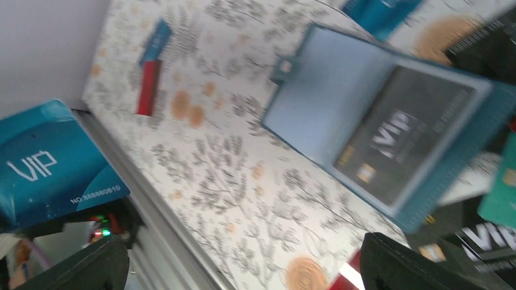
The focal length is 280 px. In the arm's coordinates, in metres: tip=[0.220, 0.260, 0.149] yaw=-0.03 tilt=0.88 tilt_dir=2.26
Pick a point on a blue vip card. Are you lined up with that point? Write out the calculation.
Blue vip card: at (39, 172)
Going straight down, the gripper lands at: (372, 220)
Gap right in the picture ~ -0.084 m
Gap up in the picture ~ 0.028 m
Picture right, in the arm's axes = (cos(yaw), sin(yaw)) = (cos(-0.03), sin(-0.03)) = (1.000, -0.030)
Picture up, in the arm's axes = (-sin(yaw), cos(yaw)) = (0.030, 1.000)
Move = gap right * picture right + gap up * picture up = -0.084 * (1.000, -0.030) + 0.028 * (0.030, 1.000) = (-0.083, 0.031) m
New position = tip + move = (0.220, 0.260) + (-0.083, 0.031) = (0.137, 0.291) m
Length of the move = sqrt((-0.083)**2 + 0.031**2) = 0.089 m
Lined up (within 0.02 m)? 0.089 >= 0.02, so no
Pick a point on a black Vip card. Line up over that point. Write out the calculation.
Black Vip card: at (421, 103)
Going straight down, the gripper lands at: (372, 220)
Gap right in the picture ~ 0.040 m
Gap up in the picture ~ 0.075 m
Picture right, in the arm's axes = (cos(yaw), sin(yaw)) = (cos(-0.03), sin(-0.03)) = (1.000, -0.030)
Picture up, in the arm's axes = (-sin(yaw), cos(yaw)) = (0.030, 1.000)
Move = gap right * picture right + gap up * picture up = 0.040 * (1.000, -0.030) + 0.075 * (0.030, 1.000) = (0.042, 0.074) m
New position = tip + move = (0.220, 0.260) + (0.042, 0.074) = (0.262, 0.334) m
Length of the move = sqrt(0.042**2 + 0.074**2) = 0.085 m
Already lined up (within 0.02 m)? 0.085 >= 0.02, so no
